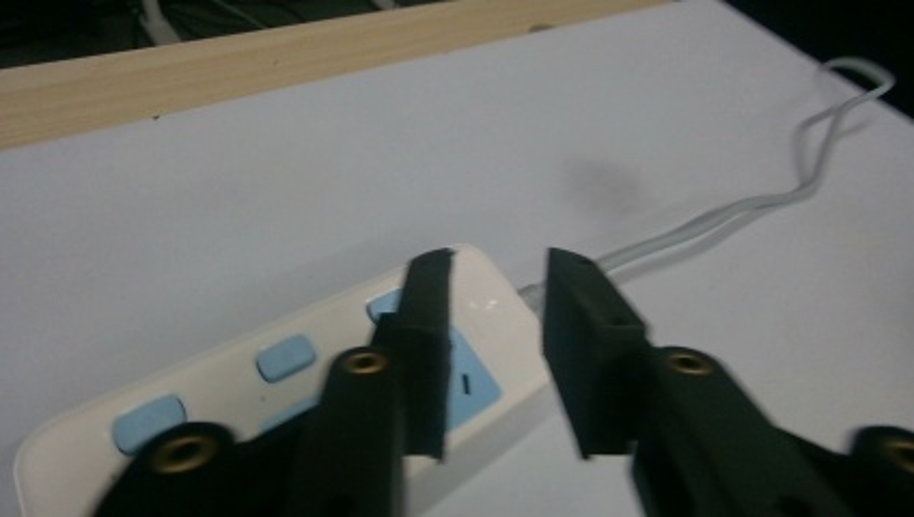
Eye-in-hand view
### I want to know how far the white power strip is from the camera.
Depth: 0.150m.

